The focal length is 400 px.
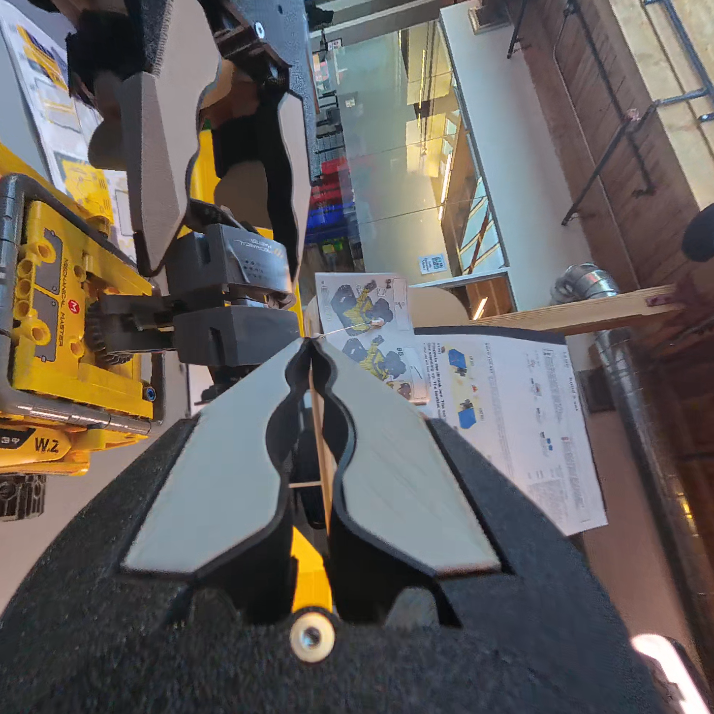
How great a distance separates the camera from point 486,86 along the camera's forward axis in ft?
16.963

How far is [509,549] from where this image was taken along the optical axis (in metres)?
0.068

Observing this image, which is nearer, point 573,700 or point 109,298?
point 573,700

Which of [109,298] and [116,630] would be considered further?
[109,298]

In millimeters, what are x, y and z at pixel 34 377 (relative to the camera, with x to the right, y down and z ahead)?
(-104, 7, 116)

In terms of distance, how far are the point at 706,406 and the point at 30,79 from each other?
4494 mm

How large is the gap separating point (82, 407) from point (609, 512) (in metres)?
4.380

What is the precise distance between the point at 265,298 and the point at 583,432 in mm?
644

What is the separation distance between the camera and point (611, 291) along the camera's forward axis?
3.244 metres

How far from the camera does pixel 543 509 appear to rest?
54.7 cm

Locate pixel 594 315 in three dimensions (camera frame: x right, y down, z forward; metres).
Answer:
(1.527, -0.259, 2.812)

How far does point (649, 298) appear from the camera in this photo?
282.4cm

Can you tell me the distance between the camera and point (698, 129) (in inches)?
126.38

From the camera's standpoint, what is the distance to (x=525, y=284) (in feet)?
14.243

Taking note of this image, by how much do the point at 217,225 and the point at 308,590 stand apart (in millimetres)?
507

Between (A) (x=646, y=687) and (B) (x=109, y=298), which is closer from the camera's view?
(A) (x=646, y=687)

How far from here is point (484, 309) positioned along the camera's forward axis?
4559mm

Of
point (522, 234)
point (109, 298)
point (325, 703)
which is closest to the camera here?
point (325, 703)

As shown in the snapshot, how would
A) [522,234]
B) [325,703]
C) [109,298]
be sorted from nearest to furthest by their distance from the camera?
[325,703] → [109,298] → [522,234]

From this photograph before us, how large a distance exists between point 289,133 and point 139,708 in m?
0.223

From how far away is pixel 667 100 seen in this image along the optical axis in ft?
10.663

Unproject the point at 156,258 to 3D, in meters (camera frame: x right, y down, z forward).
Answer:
(-0.074, -0.036, 0.140)

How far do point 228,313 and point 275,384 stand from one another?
0.056 metres
